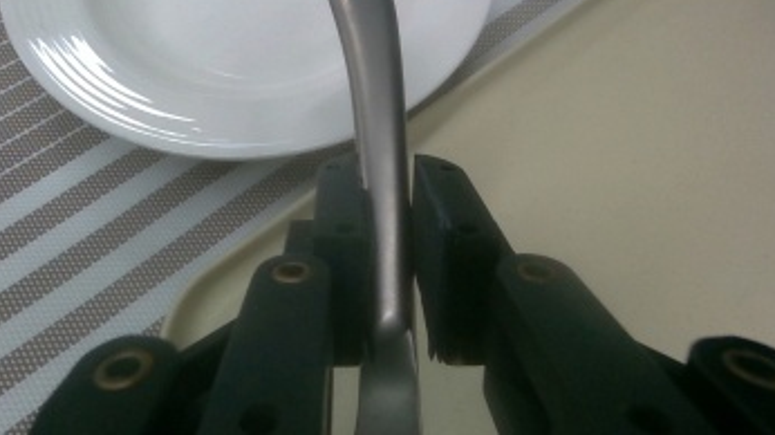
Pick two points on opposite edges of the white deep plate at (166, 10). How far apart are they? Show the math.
Actual size ≈ 18.5 cm
Edges: (7, 28), (480, 28)
Size in the image = 480 - 7 = 473 px
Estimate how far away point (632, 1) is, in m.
0.24
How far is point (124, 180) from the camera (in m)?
0.20
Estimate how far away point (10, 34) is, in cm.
18.5
